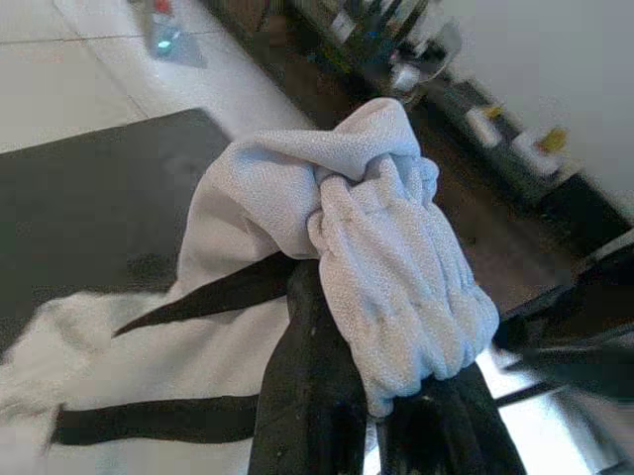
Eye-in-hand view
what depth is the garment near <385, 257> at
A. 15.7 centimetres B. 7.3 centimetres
B
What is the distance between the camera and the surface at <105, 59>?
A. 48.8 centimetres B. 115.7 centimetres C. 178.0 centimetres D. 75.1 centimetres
B
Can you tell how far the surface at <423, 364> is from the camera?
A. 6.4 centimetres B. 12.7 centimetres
A
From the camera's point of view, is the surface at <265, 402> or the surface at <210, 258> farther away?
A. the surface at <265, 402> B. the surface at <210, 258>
B
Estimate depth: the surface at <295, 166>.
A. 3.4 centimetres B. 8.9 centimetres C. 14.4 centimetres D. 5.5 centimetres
B
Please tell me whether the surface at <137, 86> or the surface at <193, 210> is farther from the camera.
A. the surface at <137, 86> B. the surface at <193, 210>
A
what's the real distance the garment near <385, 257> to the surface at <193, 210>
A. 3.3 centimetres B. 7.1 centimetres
B
